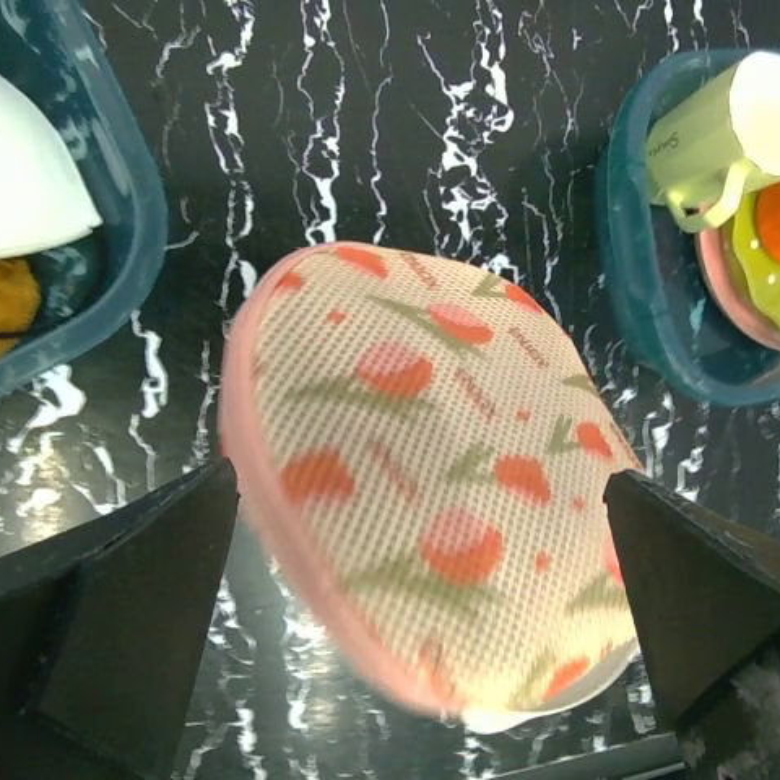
The dark teal plastic tray at (43, 47) sits toward which compass direction, east or west, if this photo was taken with the camera level and looking north?
west
If the gripper moved sideways into the pale yellow cup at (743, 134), which side of the gripper, right or left, would lead into the contact, as the camera sees it?
right
Pulling the pale yellow cup to centre it in the picture: is the leading edge its right or left side?
left
